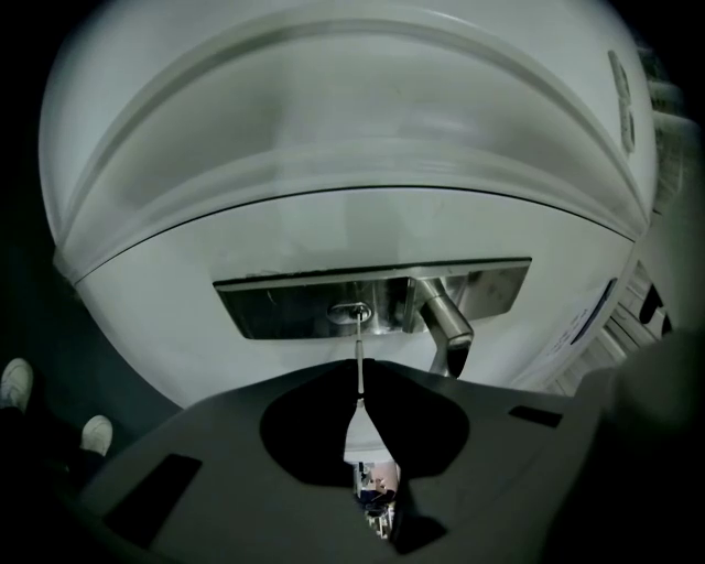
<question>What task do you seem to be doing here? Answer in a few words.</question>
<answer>Using a key in a lock</answer>
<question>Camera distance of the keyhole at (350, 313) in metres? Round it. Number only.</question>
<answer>0.14</answer>
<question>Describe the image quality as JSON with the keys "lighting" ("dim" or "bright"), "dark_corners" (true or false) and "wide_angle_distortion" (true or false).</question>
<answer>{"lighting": "dim", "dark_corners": true, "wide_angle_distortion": true}</answer>
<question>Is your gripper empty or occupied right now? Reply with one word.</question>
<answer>Occupied</answer>
